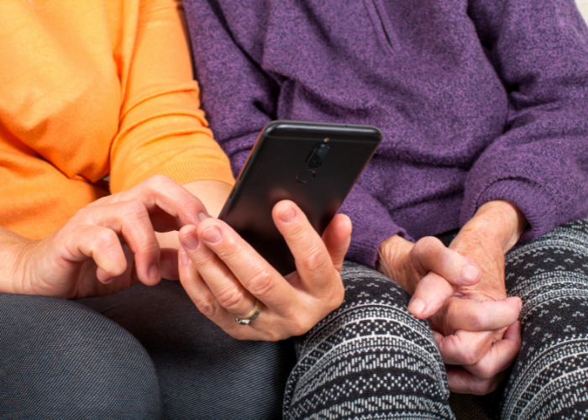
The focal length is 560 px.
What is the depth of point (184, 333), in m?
0.483
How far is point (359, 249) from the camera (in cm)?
55.8
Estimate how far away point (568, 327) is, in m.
0.446
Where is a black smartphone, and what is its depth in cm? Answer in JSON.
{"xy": [296, 180], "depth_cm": 37.4}
